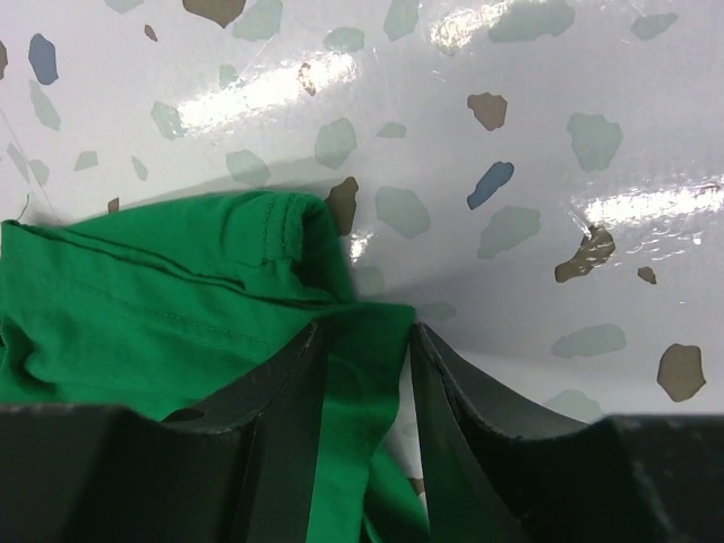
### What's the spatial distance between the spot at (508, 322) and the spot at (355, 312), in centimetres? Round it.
Approximately 5 cm

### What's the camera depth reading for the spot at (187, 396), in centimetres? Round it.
Approximately 16 cm

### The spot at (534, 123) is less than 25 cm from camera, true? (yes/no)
Yes

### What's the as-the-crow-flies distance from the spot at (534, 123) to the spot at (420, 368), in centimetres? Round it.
Approximately 7 cm

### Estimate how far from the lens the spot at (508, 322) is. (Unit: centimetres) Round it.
Approximately 14 cm

